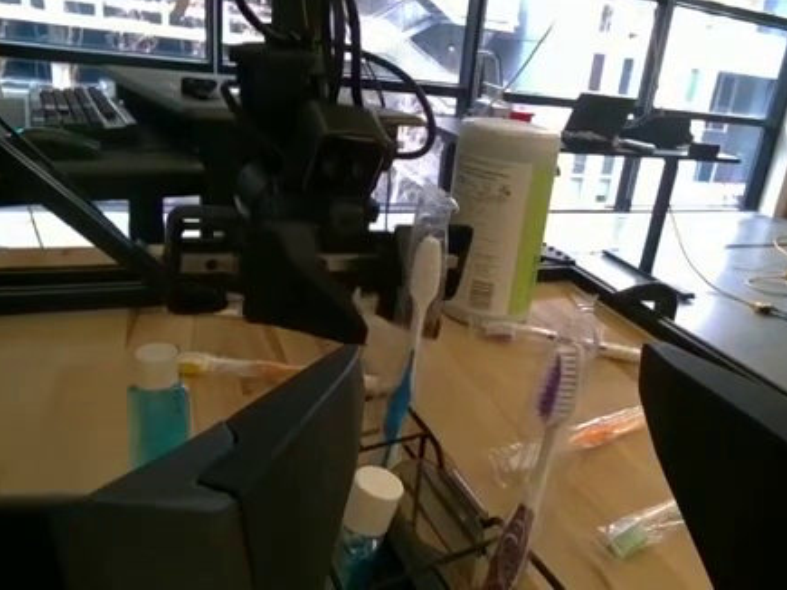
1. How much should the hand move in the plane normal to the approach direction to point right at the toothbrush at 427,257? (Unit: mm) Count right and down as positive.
(-25, 43)
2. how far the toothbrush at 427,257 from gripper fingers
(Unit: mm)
181
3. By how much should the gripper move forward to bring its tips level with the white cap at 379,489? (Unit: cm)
10.5
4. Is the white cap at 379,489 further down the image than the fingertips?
yes
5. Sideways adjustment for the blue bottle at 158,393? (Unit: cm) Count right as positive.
-18.7
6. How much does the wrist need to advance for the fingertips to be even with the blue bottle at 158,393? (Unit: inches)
7.8
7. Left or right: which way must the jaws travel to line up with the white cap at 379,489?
left
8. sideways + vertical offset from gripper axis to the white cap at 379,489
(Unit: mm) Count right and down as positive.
(-44, 124)
